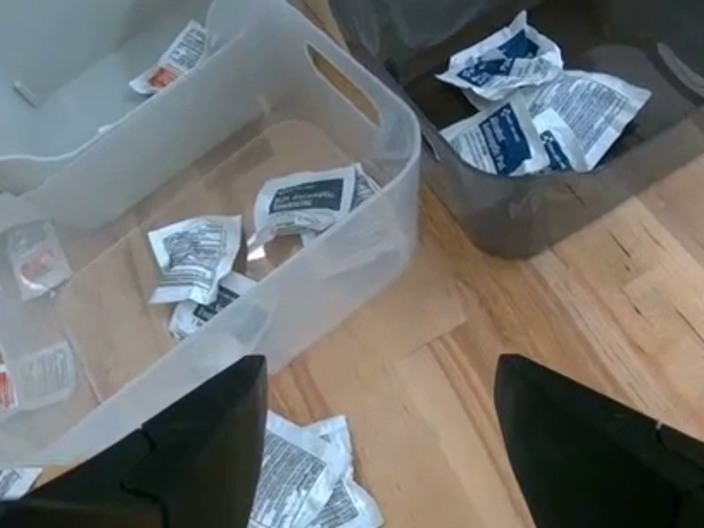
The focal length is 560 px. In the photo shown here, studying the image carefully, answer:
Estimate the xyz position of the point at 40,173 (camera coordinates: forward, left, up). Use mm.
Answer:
(264, 149, 43)

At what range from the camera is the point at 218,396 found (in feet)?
0.275

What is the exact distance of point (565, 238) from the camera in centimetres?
25.8

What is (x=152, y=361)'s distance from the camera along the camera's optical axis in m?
0.277

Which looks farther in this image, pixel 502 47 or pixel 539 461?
pixel 502 47

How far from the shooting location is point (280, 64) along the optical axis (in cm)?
28.0

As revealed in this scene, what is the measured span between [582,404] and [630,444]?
0.013 meters

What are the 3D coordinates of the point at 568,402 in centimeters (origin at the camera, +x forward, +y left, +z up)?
(8.2, -3.2, -2.0)

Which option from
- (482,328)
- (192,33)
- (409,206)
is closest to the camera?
(409,206)

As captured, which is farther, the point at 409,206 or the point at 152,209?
the point at 152,209

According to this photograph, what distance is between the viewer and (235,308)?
186mm

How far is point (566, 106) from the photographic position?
0.893ft

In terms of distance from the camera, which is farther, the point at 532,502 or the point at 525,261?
the point at 525,261

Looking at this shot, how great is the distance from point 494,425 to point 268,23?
205 mm

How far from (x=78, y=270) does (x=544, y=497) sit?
11.47 inches

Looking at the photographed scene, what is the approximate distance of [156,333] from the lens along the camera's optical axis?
0.282 metres

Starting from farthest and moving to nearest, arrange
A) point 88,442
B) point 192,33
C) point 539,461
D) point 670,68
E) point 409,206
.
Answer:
1. point 192,33
2. point 670,68
3. point 409,206
4. point 88,442
5. point 539,461

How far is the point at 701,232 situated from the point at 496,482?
140 millimetres

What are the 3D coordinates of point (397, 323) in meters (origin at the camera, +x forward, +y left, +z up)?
(0.259, -0.021, -0.028)

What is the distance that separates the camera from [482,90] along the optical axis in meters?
0.281

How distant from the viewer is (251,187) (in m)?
0.306

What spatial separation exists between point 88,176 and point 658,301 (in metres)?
0.273

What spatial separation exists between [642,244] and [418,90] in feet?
0.455
